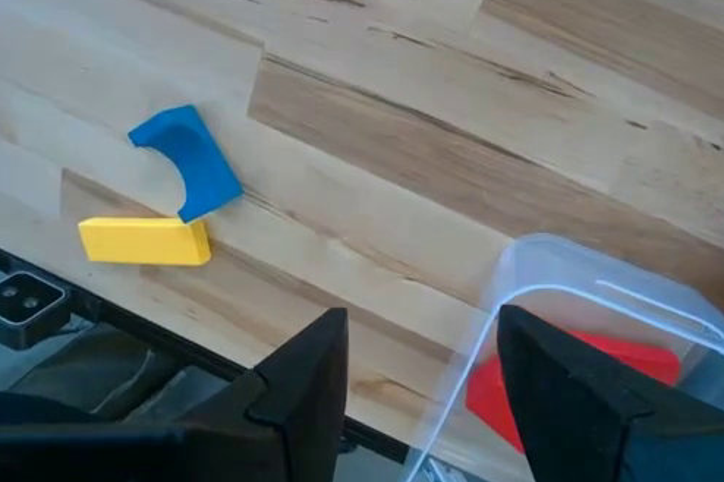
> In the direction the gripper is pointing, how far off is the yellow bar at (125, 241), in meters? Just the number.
0.21
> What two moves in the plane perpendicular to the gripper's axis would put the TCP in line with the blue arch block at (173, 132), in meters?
left 0.13 / up 0.02
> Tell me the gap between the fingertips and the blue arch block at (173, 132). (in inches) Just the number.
9
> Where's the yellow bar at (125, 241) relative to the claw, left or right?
left
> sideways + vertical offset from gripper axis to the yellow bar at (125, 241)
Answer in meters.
left 0.18 / down 0.05
